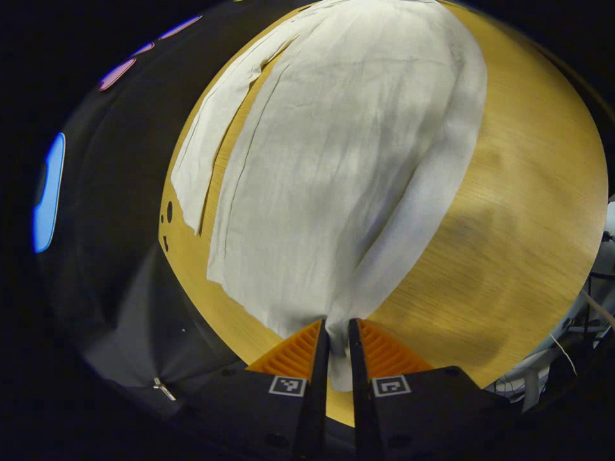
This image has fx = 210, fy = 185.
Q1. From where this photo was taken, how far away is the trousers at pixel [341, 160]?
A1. approx. 13.7 centimeters

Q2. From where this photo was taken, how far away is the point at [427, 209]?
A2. approx. 10.0 centimeters

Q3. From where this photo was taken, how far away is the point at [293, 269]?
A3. approx. 16.7 centimeters

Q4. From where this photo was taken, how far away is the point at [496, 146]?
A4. approx. 7.0 centimeters

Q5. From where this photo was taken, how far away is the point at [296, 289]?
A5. approx. 16.5 centimeters

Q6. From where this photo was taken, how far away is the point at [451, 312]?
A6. approx. 9.1 centimeters

